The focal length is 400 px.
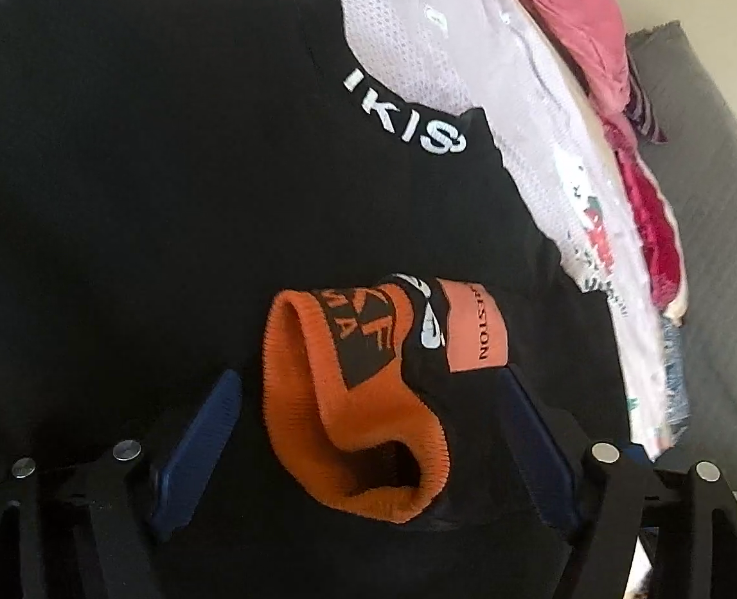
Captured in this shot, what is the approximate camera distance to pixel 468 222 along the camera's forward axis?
0.683 feet

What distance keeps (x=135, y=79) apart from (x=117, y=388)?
0.089 metres

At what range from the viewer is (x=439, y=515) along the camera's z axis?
0.469 feet

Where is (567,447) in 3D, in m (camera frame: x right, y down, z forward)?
(0.041, 0.032, 0.072)

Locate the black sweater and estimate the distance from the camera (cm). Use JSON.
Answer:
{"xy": [123, 197], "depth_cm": 8.6}

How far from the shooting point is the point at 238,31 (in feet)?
0.393

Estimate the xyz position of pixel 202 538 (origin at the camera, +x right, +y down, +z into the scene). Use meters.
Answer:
(-0.044, 0.065, 0.085)

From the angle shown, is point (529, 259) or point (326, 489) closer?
point (326, 489)

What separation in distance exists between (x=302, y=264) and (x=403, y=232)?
58 millimetres

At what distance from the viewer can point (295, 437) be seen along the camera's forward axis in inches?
4.24

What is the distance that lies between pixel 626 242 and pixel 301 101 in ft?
2.239

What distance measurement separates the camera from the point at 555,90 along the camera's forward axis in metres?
0.461

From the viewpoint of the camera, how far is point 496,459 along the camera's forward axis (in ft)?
0.572

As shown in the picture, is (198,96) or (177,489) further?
(198,96)

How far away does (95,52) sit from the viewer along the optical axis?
79 millimetres

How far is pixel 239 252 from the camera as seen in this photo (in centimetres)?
11.1

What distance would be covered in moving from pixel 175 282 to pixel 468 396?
132 millimetres

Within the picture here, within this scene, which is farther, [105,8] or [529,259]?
[529,259]
